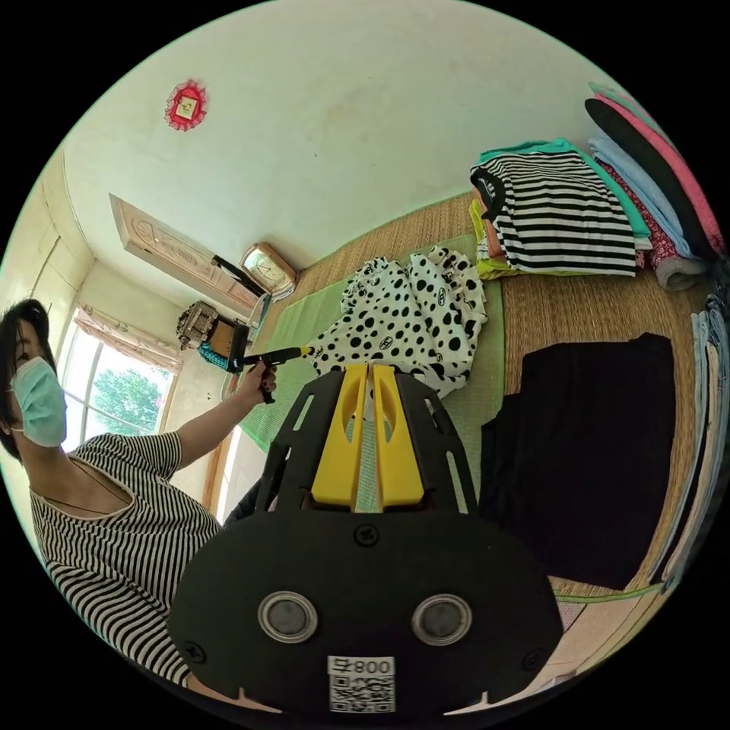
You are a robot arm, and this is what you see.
depth of point (260, 305)
I need it in inches.
57.7

Does point (315, 219) sit beyond the 20 in mark from the camera?
yes

Given point (237, 290) and point (535, 461), return the one closer to the camera.
point (535, 461)

Tell me how far into the scene point (441, 185) sits, measured from the camera. I need it in inches.
22.5

Does point (203, 352) or point (537, 327) sit farther from the camera?
point (203, 352)

